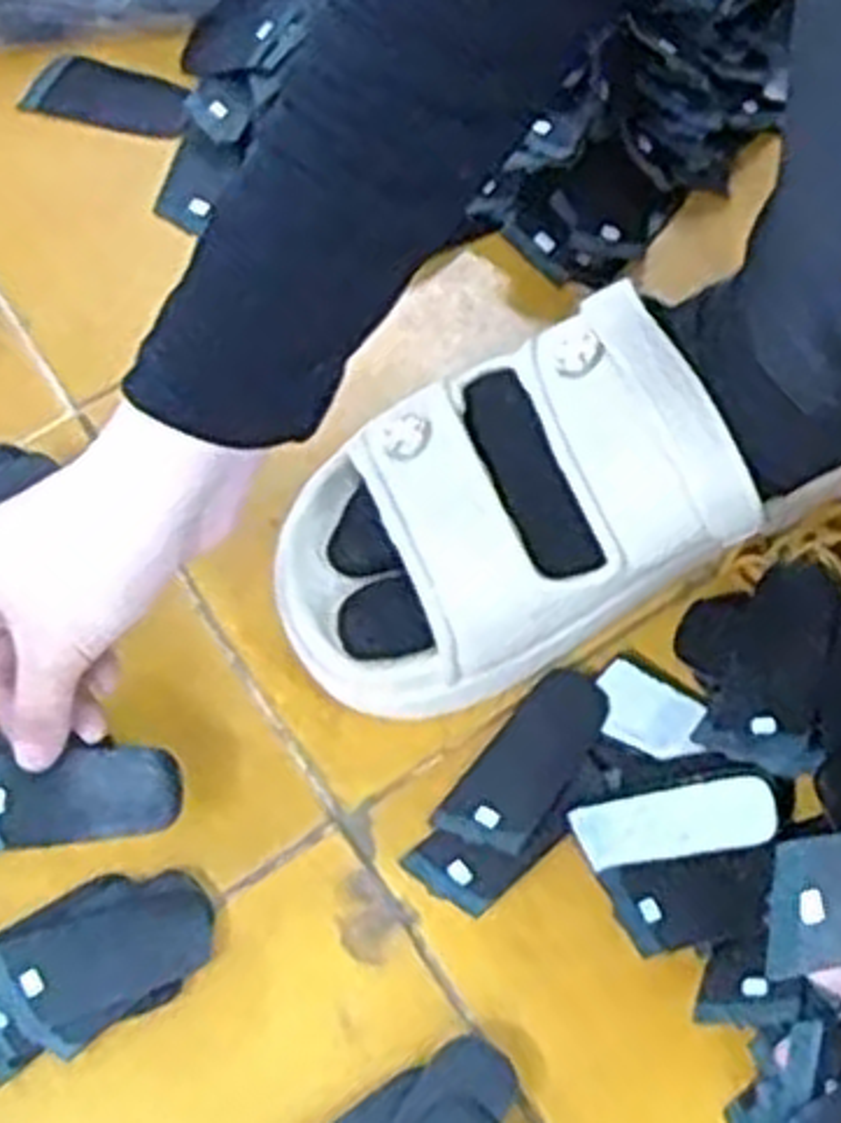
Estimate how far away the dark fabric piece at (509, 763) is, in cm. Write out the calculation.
Opposite edges: (593, 679), (465, 842)
True size ~ 7.5 cm
Size in pixels = sqrt((593 - 465)**2 + (842 - 679)**2) = 207 px
Focal length ~ 1440 px
Distance = focal length * true size / size in pixels = 1440 * 7.5 / 207 = 52.2 cm
